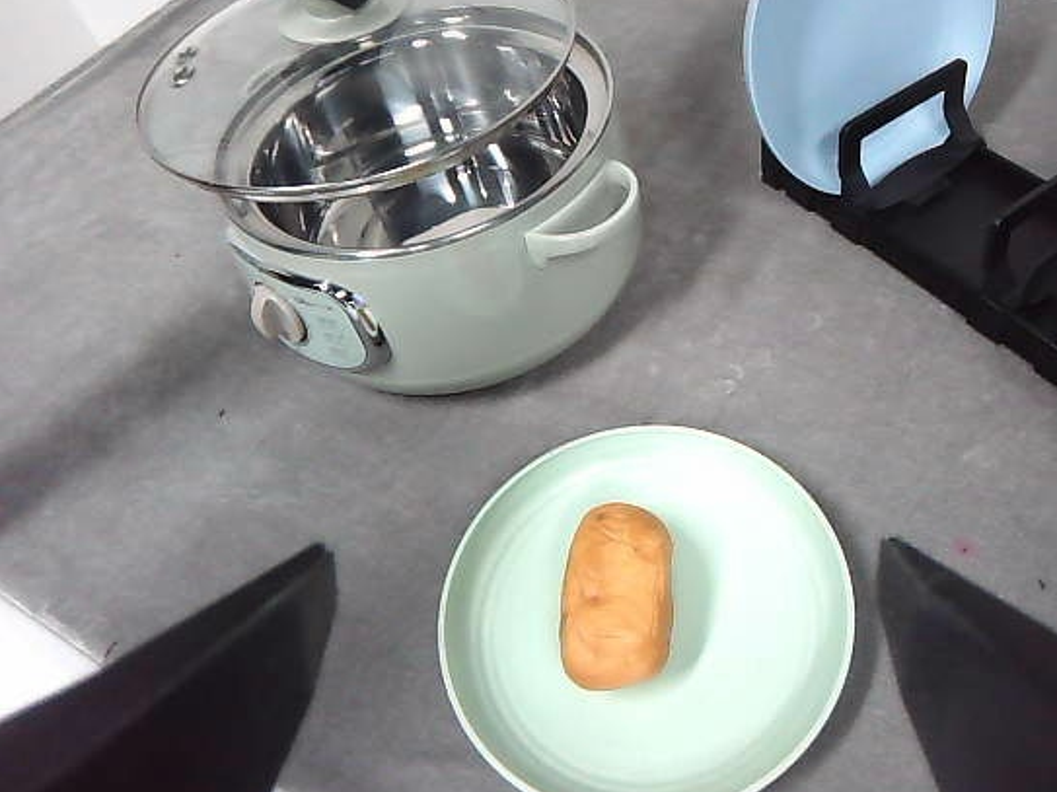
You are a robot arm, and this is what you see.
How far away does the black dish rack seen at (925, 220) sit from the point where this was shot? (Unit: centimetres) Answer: 58.1 cm.
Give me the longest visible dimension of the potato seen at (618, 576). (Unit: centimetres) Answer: Estimated 8.5 cm.
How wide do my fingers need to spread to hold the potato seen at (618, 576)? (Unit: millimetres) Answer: Roughly 49 mm.
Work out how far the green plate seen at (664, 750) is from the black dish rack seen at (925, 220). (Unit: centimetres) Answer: Roughly 37.3 cm.
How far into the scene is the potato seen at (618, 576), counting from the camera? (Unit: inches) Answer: It's about 15.8 in away.
